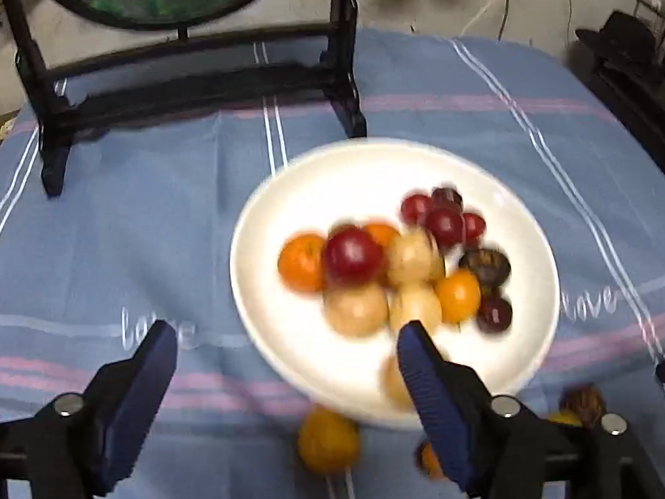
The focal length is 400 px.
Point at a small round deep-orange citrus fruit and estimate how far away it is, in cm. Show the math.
Location: (302, 253)
Edges: (300, 292), (301, 234)
Span in the image = sqrt((301 - 300)^2 + (292 - 234)^2) = 58 px
Actual span ≈ 4.1 cm
Depth = focal length * actual span / span in the image = 400 * 4.1 / 58 = 28.3 cm
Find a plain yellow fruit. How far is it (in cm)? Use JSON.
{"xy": [326, 442], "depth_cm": 20.2}
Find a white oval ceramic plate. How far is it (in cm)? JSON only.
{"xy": [356, 179], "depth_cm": 36.0}
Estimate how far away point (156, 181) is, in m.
0.379
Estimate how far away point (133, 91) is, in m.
0.406
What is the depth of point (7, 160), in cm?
40.7
